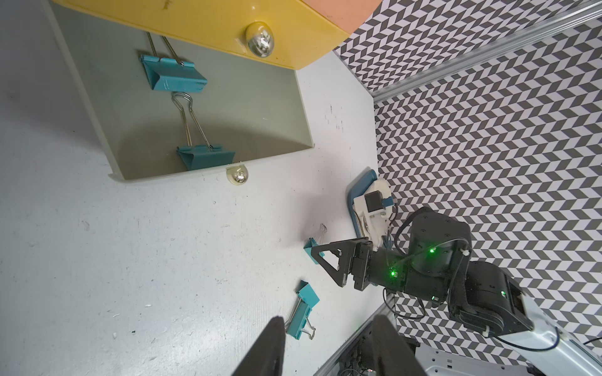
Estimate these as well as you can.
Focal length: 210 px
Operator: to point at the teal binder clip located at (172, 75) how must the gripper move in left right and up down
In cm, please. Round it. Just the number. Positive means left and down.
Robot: [15, -10]
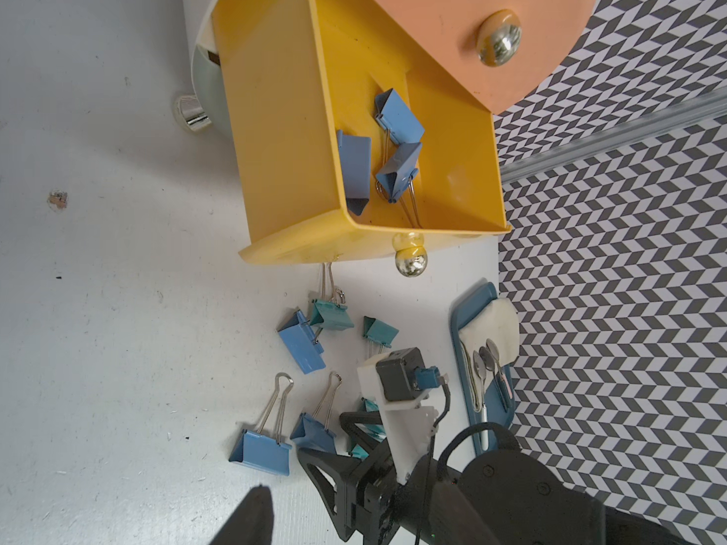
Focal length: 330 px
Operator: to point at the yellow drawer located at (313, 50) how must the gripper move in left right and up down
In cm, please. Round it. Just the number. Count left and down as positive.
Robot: [1, -11]
